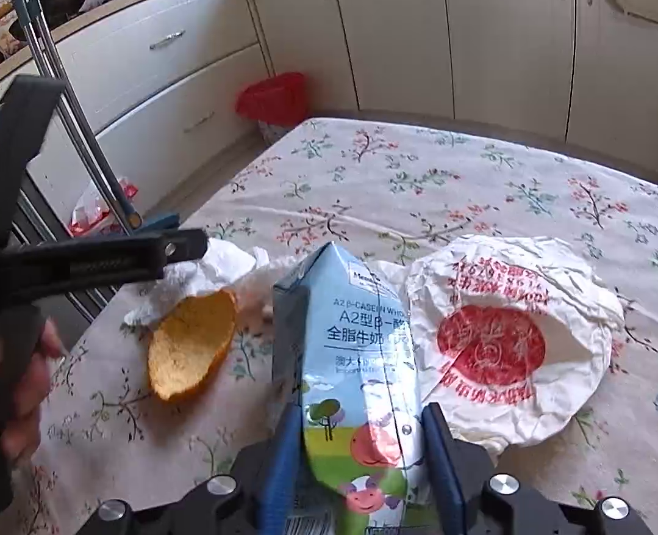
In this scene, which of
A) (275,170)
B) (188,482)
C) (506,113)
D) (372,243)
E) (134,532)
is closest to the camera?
(134,532)

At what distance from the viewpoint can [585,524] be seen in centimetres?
5.4

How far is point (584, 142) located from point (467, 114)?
38.1 cm

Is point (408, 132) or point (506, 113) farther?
point (506, 113)

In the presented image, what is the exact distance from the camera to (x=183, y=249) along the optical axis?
191 mm

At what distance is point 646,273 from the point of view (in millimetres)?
170

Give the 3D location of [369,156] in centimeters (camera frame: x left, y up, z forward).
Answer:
(-3.3, 9.7, 31.6)

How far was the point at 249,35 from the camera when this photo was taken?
1.24 meters

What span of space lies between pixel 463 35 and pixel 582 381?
1107 mm

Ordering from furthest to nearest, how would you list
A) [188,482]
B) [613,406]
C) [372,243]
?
[372,243] → [188,482] → [613,406]

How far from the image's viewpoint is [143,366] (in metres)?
0.21

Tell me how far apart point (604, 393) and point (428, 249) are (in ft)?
0.43

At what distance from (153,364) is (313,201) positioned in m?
0.16

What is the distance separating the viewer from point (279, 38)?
123.5 cm

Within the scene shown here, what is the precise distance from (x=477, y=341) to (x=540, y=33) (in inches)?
40.98

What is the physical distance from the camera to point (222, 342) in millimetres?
189

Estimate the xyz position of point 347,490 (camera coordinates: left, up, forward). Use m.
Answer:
(-0.004, -0.059, 0.088)

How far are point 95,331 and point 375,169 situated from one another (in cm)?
25.2

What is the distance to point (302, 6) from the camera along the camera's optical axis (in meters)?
1.09

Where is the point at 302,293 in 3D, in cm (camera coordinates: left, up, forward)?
(1.0, -1.0, 13.9)

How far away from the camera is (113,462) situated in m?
0.16

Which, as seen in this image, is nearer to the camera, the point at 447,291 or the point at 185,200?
the point at 447,291
